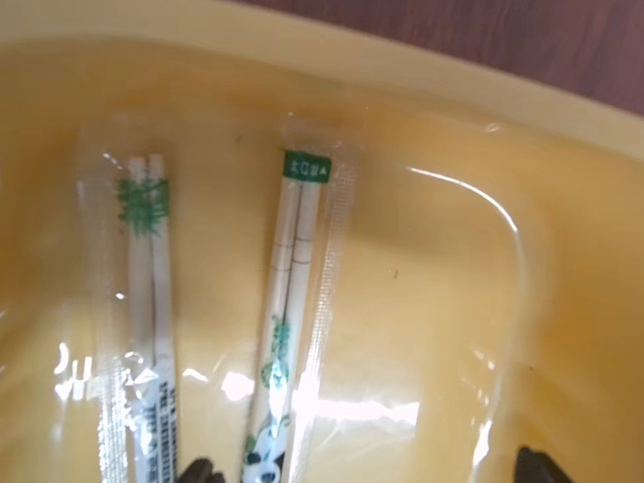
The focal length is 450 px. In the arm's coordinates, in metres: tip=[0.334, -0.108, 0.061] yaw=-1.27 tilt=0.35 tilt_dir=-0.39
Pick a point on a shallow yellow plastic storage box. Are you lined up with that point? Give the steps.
Shallow yellow plastic storage box: at (559, 307)
Spot straight below the gripper: (345, 356)
Gap right in the image ≈ 0.064 m
Gap up in the image ≈ 0.014 m
Image right, in the arm's axes = (cos(yaw), sin(yaw)) = (cos(-1.27), sin(-1.27)) = (0.296, -0.955)
Image up, in the arm's axes = (-sin(yaw), cos(yaw)) = (0.955, 0.296)
Move = gap right × image right + gap up × image up = 0.064 × (0.296, -0.955) + 0.014 × (0.955, 0.296) = (0.032, -0.057) m
New position = tip + move = (0.334, -0.108) + (0.032, -0.057) = (0.366, -0.165) m
Distance to move = √(0.032² + (-0.057)²) = 0.065 m
Lined up (within 0.02 m)? 0.065 ≥ 0.02, so no
